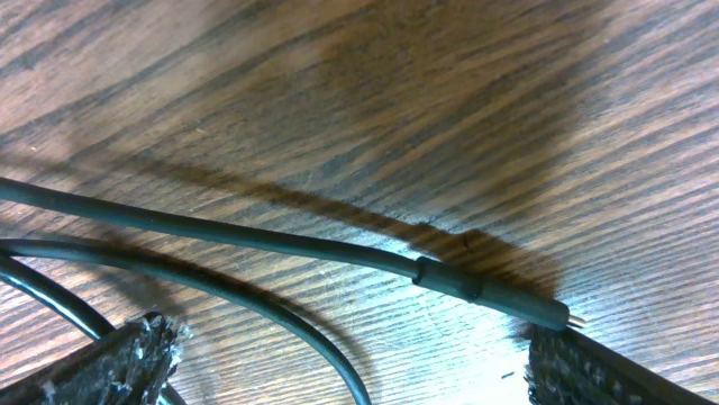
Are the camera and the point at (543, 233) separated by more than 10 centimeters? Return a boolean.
False
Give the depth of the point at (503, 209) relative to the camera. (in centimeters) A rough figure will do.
~8 centimeters.
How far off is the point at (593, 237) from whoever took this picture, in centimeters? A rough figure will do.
~8 centimeters.
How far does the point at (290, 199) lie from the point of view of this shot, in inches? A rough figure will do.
~3 inches.
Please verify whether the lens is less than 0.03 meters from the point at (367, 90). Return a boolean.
False
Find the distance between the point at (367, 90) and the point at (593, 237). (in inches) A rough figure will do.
~2 inches.
